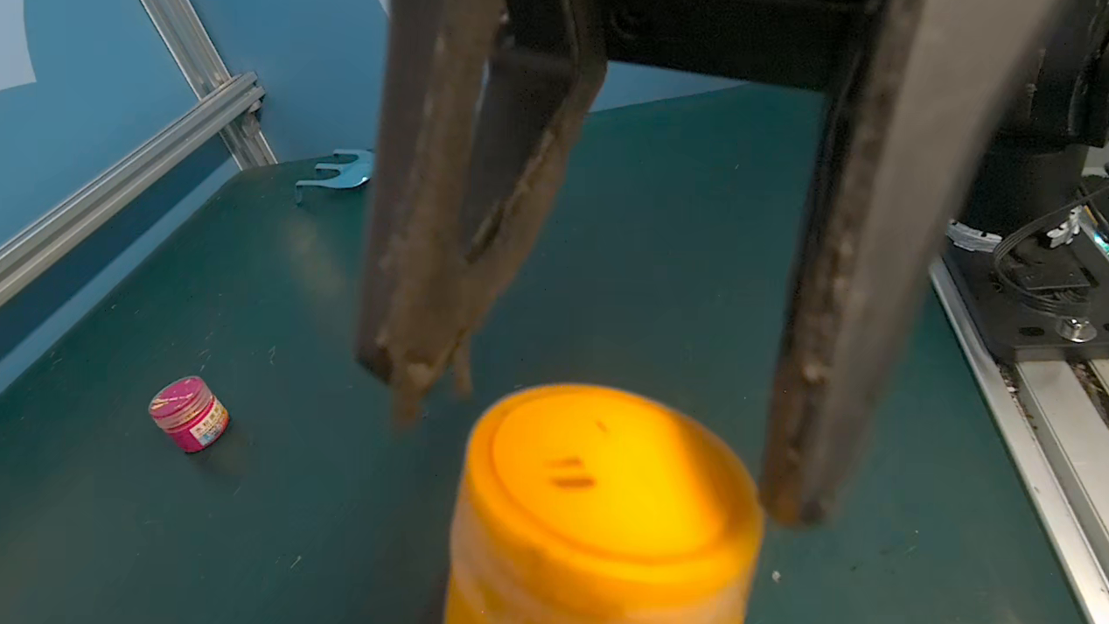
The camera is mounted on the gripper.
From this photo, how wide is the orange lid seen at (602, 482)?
About 32 millimeters.
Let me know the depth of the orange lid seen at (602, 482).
About 65 millimeters.
